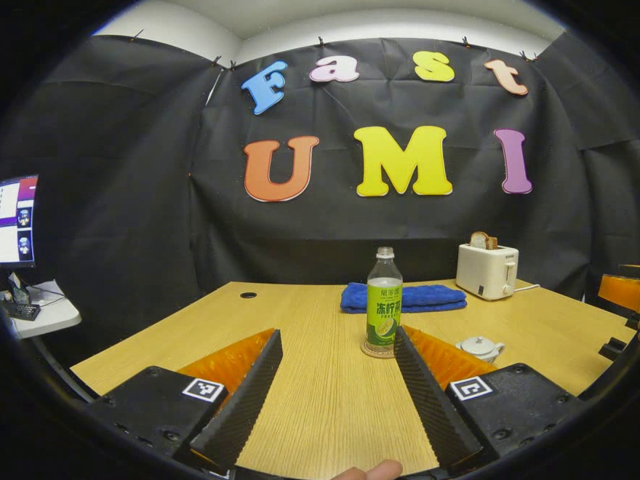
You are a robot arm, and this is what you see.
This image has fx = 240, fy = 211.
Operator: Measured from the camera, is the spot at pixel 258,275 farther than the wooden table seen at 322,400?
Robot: Yes.
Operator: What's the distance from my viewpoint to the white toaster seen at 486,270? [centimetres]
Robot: 51.1
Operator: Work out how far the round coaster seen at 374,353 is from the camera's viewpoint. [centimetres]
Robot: 34.5
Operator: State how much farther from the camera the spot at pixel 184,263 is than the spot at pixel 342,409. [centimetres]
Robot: 57.9
